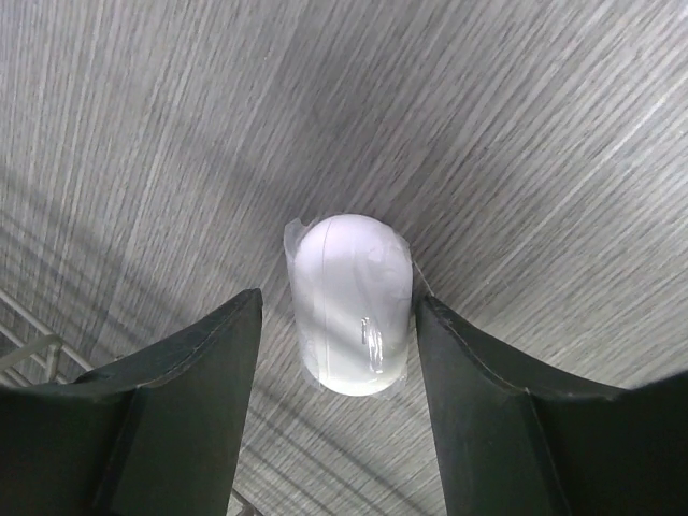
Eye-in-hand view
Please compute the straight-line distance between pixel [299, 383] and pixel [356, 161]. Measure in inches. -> Straight line: 4.0 in.
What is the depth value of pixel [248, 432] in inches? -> 8.3 in from the camera.
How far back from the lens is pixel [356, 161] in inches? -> Maybe 5.5 in.
